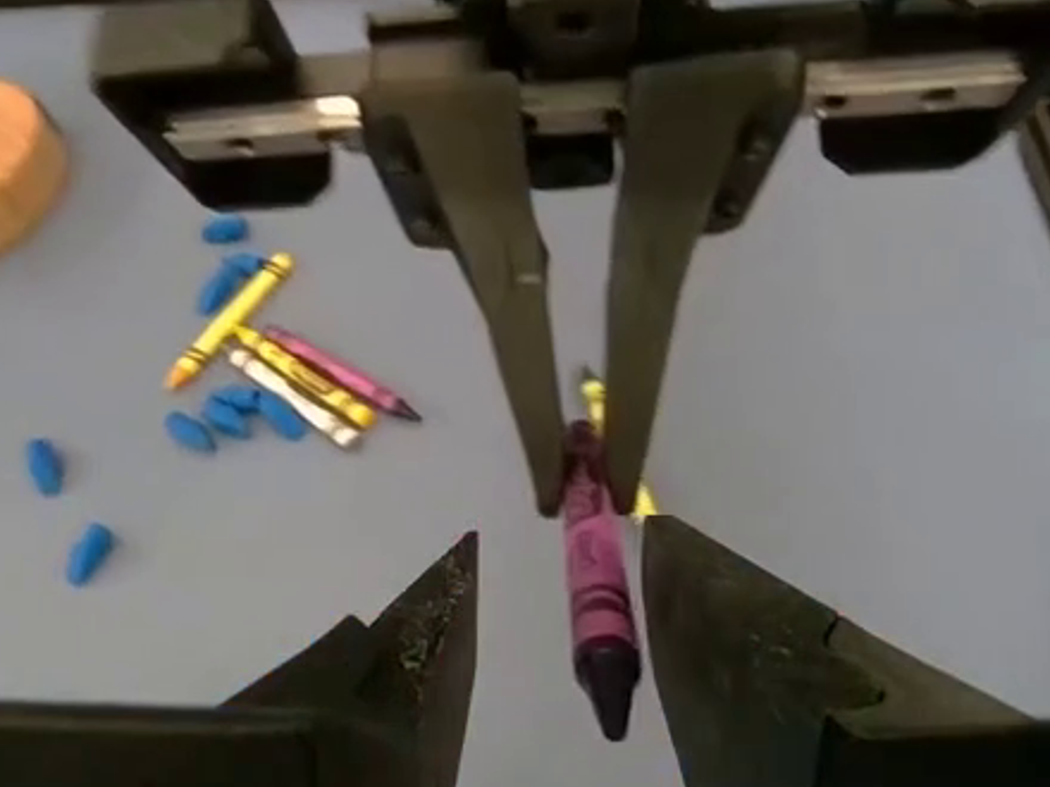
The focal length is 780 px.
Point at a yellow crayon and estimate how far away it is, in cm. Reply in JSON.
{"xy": [275, 270], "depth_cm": 38.9}
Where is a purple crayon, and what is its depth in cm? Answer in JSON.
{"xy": [609, 668], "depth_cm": 9.2}
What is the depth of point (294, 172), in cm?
19.1
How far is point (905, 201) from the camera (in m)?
0.383
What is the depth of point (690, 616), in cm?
8.5
